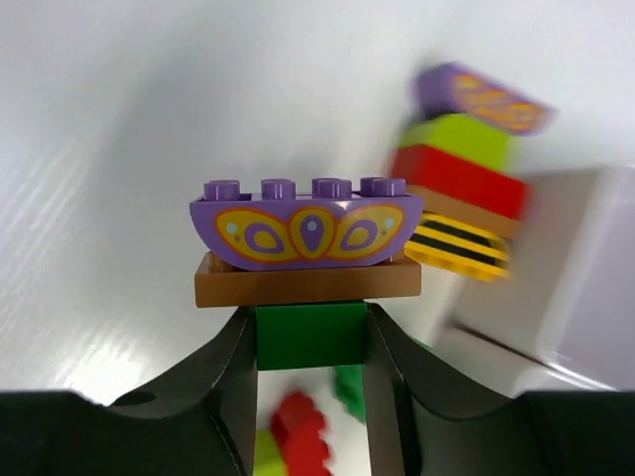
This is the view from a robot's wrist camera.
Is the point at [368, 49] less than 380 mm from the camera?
yes

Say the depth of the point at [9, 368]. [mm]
It's roughly 187 mm from the lens.

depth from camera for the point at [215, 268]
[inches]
5 in.

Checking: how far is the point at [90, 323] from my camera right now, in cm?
About 20 cm.

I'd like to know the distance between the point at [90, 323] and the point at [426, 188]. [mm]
I get 162 mm.

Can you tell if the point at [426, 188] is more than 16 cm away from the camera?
yes

